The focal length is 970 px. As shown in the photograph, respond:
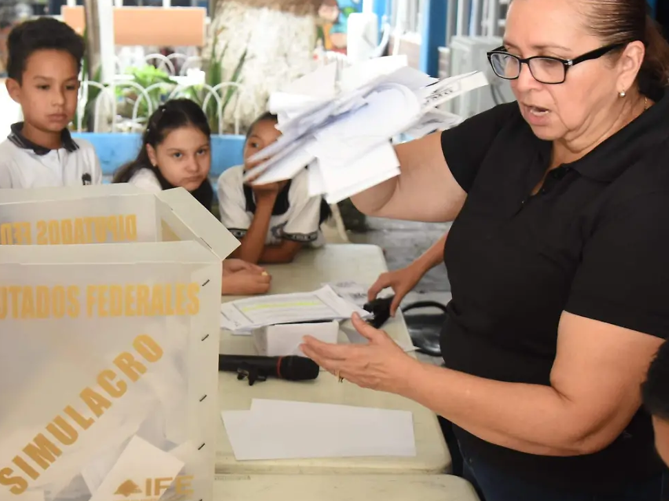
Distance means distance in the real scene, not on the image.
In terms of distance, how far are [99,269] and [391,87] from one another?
1.61 feet

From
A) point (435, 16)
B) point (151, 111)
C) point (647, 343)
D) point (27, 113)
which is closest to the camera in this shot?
point (647, 343)

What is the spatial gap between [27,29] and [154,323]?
6.01ft

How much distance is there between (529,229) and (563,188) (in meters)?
0.07

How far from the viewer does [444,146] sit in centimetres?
155

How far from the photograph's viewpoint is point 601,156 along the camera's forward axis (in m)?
1.25

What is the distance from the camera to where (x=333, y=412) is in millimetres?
1588

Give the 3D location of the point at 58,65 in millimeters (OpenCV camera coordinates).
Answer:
(-762, -513, 2598)

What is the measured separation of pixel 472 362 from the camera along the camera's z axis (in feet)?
4.56

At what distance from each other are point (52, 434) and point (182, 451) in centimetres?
17

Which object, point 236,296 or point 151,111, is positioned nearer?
point 236,296

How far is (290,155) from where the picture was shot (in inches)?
54.0

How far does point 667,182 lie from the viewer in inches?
47.7

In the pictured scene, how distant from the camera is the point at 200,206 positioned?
4.44ft

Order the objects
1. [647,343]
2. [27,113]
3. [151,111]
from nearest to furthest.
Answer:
1. [647,343]
2. [27,113]
3. [151,111]

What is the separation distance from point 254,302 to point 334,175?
2.47 ft

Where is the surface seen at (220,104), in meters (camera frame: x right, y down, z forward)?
(-0.74, -0.96, 6.28)

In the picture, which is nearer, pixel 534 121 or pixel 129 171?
pixel 534 121

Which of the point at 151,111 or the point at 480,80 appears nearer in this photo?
the point at 480,80

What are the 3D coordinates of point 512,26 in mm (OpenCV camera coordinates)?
(227, -289, 1280)

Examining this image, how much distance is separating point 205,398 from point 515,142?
0.59 meters

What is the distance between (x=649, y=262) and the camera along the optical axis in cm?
117

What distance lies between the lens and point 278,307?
1931 millimetres
